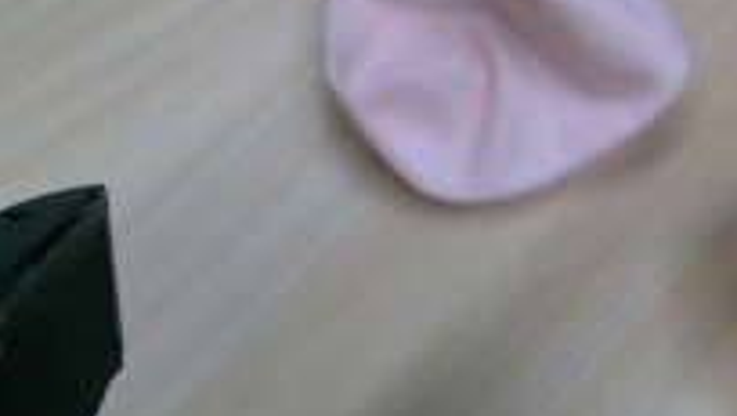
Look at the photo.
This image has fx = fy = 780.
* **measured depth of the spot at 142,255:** 16.4 cm
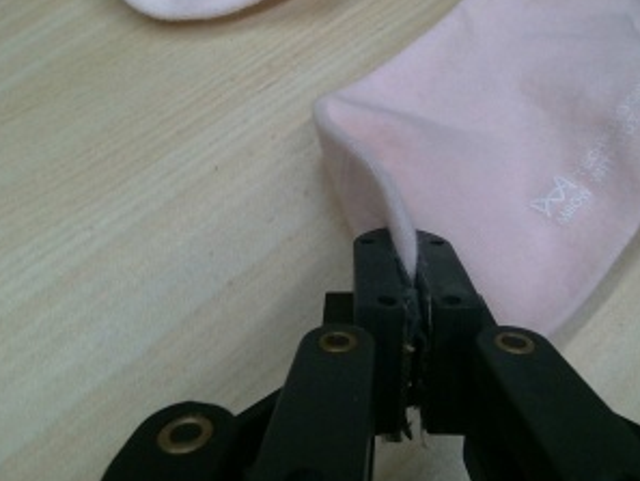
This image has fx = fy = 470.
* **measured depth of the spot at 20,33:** 14.1 cm
